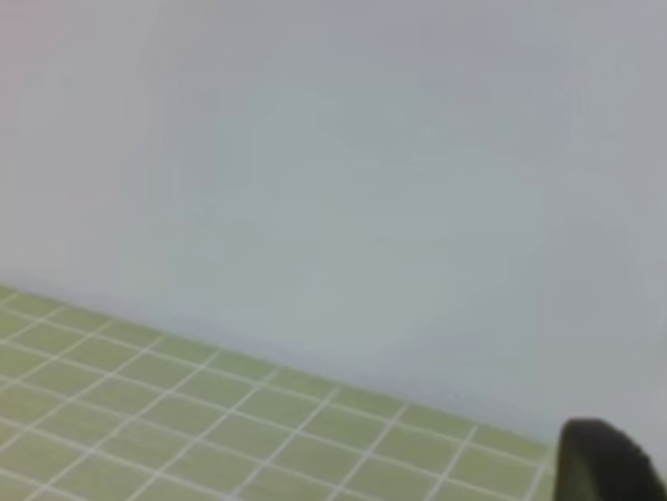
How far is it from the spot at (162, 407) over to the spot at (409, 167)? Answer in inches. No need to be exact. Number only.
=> 8
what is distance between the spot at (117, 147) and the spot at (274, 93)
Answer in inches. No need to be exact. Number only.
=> 5
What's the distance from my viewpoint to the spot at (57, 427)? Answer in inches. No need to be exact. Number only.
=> 22
